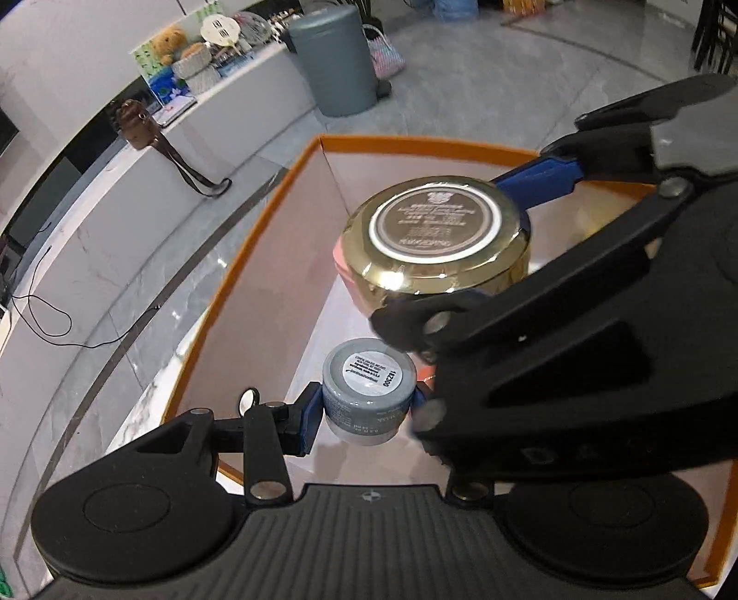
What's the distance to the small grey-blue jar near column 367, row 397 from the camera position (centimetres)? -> 12.9 cm
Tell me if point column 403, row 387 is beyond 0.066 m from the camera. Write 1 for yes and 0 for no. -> 1
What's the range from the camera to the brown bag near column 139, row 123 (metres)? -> 0.777 m
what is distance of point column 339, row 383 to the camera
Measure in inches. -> 5.2 in
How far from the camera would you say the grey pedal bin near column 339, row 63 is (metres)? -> 0.936 m
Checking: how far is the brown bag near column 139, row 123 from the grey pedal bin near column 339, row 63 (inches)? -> 27.0 in
